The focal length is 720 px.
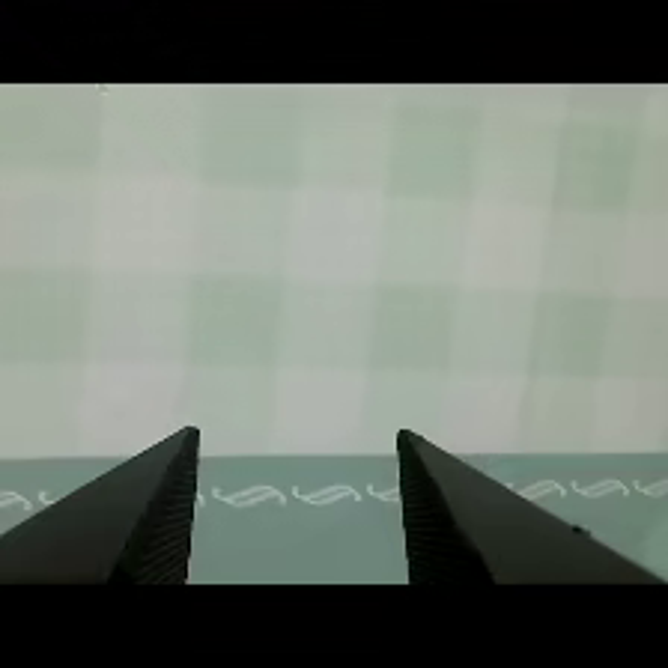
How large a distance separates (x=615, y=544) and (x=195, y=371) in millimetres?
229

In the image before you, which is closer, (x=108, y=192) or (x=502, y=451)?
(x=108, y=192)

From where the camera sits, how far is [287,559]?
319 millimetres

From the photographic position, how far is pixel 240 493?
309mm

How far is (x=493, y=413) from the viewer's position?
1.088 ft

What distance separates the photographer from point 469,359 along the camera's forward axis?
12.78 inches

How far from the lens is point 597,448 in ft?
1.141

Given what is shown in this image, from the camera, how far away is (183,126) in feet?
0.922

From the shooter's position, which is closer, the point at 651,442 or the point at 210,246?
the point at 210,246

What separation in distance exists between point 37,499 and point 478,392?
0.196 meters

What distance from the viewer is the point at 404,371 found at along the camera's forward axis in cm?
31.8

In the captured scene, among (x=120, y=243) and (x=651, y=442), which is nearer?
(x=120, y=243)

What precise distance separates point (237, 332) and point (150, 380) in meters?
0.040

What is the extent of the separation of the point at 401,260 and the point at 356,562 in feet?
0.452

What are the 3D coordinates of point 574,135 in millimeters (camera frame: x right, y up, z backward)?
(117, 94, -319)

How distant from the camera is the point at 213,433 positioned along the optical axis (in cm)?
30.2

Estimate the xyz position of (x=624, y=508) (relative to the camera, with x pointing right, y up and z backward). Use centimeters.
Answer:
(15.6, -8.1, -35.7)

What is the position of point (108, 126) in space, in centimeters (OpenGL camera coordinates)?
(-7.8, 8.4, -27.5)

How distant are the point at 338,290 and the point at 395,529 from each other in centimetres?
11.4

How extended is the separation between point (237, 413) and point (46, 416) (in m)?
0.076

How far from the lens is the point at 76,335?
0.284m
